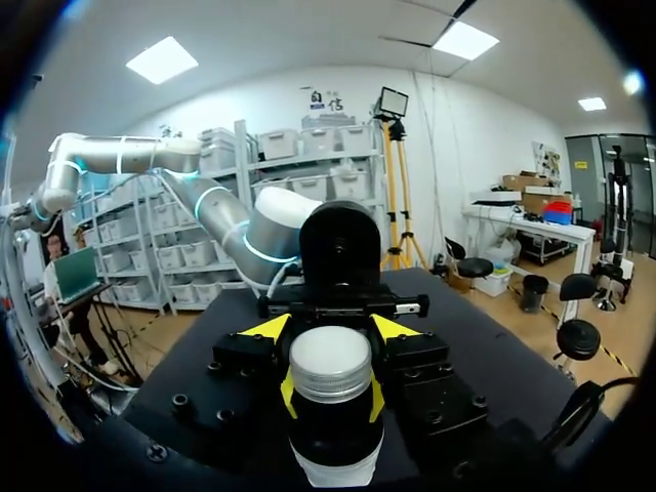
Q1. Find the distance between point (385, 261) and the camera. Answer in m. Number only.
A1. 1.825

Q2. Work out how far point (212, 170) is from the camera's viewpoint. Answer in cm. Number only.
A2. 155.7

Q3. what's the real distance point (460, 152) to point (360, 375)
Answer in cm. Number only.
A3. 287.2

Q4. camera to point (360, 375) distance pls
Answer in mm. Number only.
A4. 76

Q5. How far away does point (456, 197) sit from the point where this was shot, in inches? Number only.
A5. 89.8

